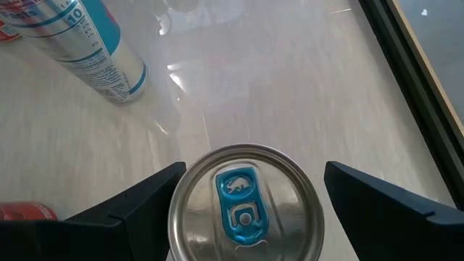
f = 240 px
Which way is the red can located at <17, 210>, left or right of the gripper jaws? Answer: left
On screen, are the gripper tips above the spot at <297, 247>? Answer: yes
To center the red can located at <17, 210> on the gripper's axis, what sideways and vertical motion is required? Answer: left by 0.17 m, down by 0.06 m
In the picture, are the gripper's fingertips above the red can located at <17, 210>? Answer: yes
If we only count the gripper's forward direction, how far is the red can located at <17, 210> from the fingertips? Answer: approximately 0.04 m
